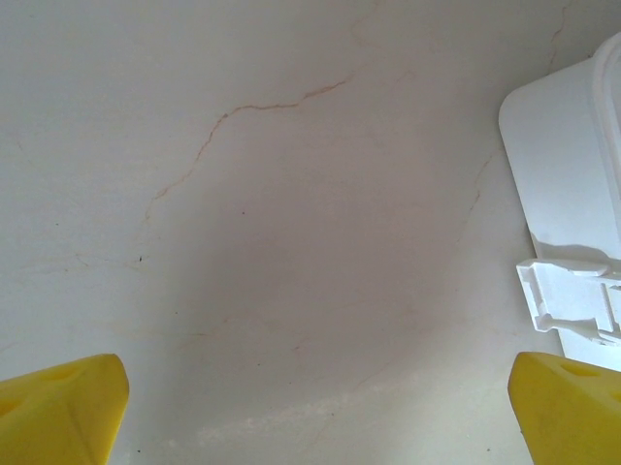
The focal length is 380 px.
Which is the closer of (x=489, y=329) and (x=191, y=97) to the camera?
(x=191, y=97)

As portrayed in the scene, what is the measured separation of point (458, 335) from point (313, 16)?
0.668 ft

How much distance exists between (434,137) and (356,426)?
6.93 inches

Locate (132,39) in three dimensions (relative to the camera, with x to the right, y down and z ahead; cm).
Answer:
(-8.3, -9.0, 17.5)

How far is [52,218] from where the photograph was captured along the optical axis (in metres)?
0.17

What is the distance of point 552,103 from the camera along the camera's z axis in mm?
191

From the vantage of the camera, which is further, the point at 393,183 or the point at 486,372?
the point at 486,372

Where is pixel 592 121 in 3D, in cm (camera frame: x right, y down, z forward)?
(12.8, -5.0, 17.2)

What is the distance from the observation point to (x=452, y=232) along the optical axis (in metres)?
0.23

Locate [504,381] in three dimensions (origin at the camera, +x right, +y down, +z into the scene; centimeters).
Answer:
(12.8, 9.9, 25.0)

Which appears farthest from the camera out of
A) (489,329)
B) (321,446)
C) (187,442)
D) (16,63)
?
(489,329)

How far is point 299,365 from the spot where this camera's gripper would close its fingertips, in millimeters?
123

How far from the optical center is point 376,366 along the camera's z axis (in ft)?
0.73

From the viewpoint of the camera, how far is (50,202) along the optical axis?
17.1cm

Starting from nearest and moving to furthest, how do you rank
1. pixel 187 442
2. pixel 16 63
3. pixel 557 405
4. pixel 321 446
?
1. pixel 557 405
2. pixel 16 63
3. pixel 187 442
4. pixel 321 446

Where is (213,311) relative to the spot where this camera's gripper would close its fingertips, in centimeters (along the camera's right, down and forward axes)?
(-5.1, 0.6, 10.1)

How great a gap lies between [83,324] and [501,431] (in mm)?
263

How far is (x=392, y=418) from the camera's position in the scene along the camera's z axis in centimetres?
22.9

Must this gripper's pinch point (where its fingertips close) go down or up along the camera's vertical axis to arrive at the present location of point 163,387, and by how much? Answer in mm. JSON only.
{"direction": "down", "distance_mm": 44}

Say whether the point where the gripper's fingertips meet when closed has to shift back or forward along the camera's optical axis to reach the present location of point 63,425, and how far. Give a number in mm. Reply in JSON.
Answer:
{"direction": "back", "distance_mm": 21}

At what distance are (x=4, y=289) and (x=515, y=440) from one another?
31.3 centimetres

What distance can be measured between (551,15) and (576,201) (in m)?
0.13

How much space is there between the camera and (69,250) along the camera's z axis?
17.4 cm

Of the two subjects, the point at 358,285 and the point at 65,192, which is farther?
the point at 358,285

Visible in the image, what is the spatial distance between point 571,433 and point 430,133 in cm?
17.9

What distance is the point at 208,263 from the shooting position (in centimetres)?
19.2

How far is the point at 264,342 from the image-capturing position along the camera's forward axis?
203 mm
